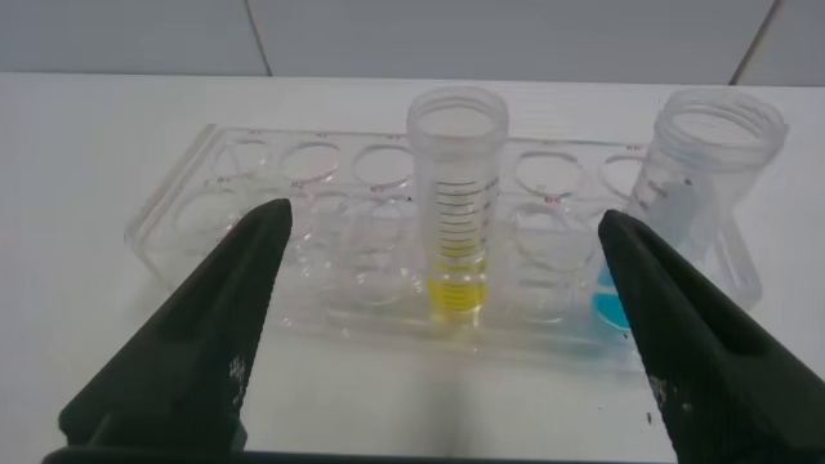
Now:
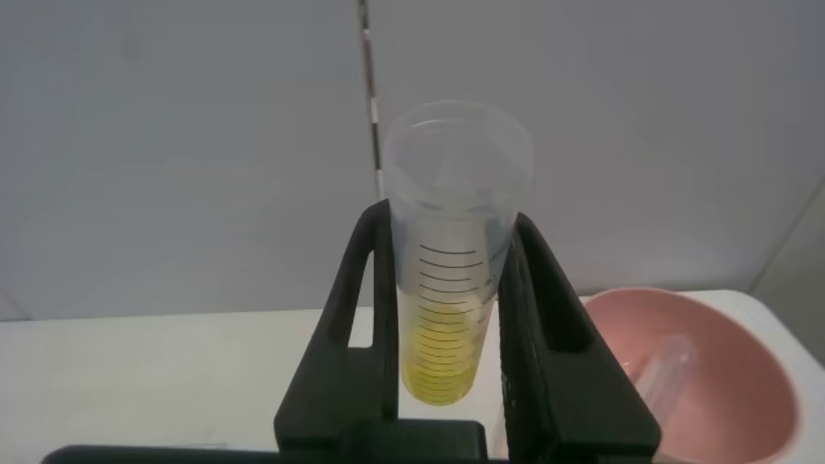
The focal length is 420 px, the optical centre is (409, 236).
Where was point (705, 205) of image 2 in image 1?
out of view
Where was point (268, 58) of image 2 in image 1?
out of view
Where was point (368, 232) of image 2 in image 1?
on the gripper
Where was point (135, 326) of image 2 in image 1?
[397, 89]
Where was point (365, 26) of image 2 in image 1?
out of view
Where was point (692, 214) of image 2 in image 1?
out of view
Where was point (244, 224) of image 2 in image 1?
out of view
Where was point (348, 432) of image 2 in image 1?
on the gripper
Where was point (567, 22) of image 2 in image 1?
out of view
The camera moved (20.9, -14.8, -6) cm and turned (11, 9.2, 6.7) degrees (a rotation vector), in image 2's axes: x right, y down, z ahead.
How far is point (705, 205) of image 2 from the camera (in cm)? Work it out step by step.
In image 1: out of view, so can't triangulate
Estimated depth: about 38.8 cm
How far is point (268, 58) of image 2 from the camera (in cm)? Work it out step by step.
In image 1: out of view, so can't triangulate
Estimated depth: about 29.7 cm
